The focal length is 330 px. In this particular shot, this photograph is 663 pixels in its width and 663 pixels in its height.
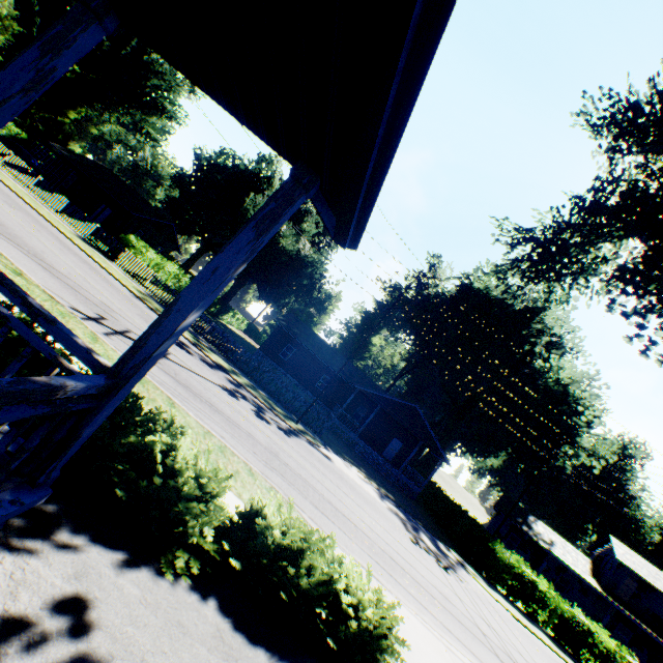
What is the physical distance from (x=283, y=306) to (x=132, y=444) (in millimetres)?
45710

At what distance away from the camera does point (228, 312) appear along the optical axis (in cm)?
4638

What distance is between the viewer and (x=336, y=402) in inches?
1375

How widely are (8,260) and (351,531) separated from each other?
41.2 feet

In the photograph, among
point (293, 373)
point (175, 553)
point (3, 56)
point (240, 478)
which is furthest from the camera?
point (3, 56)

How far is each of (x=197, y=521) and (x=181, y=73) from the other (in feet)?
18.1

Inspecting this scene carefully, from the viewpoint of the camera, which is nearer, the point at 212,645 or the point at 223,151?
the point at 212,645

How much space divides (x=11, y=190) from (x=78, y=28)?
2198 cm

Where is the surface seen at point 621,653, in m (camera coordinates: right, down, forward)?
(17.59, 19.54, 20.14)

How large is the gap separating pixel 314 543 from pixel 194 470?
2.24 metres

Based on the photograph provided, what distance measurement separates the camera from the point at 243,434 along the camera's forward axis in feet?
36.4

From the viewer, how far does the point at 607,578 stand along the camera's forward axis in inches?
1251

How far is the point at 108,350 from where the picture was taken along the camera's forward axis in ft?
28.2

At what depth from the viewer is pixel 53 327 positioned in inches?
108

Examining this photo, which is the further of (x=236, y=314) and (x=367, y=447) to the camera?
(x=236, y=314)

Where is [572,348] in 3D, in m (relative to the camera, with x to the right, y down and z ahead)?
(37.55, 2.67, 51.69)

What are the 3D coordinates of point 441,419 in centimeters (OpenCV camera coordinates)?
(2149, 1705, 6456)

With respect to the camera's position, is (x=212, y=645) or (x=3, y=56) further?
(x=3, y=56)

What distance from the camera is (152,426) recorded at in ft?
17.5

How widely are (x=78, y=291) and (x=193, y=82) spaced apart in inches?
437

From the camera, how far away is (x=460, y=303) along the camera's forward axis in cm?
5353

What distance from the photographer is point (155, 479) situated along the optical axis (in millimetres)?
4438

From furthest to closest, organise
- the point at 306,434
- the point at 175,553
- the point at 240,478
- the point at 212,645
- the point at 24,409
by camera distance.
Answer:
the point at 306,434 → the point at 240,478 → the point at 175,553 → the point at 212,645 → the point at 24,409
